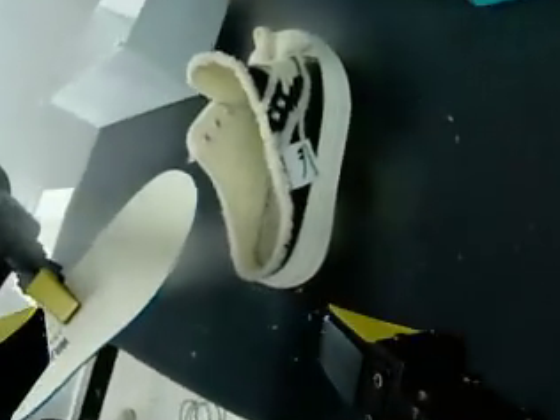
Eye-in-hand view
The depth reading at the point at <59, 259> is 26.3in.
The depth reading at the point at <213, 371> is 13.3in.
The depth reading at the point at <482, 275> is 9.0in.
